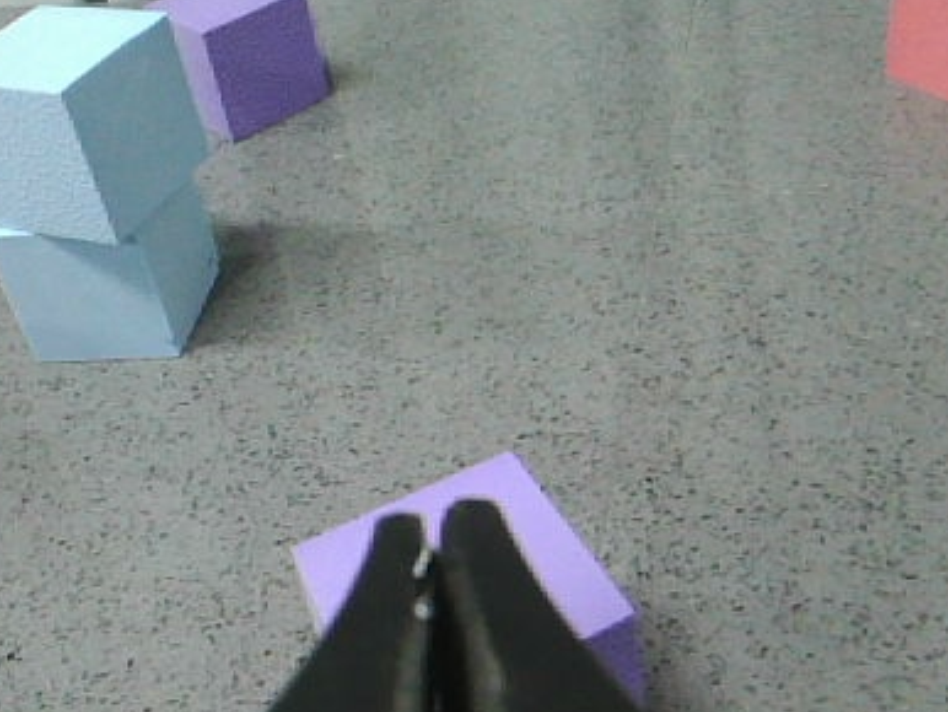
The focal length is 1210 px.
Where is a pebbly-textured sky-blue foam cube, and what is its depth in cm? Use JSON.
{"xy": [72, 123], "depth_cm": 39.1}
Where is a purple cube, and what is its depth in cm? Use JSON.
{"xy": [241, 25], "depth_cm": 57.8}
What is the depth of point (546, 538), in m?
0.282
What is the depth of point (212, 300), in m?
0.490
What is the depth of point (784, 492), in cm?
36.2
